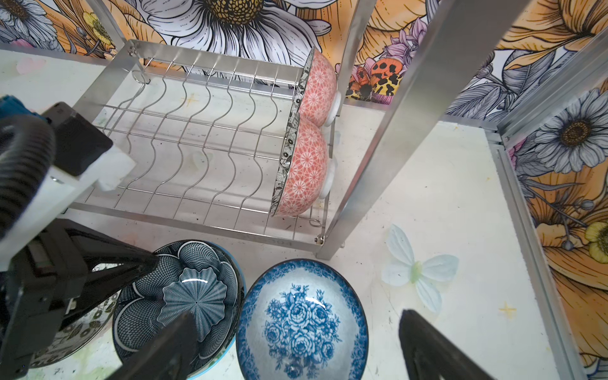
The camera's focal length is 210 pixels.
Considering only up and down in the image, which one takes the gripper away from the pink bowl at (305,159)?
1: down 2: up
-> 1: down
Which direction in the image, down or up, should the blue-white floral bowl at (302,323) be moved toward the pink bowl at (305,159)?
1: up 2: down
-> 1: up
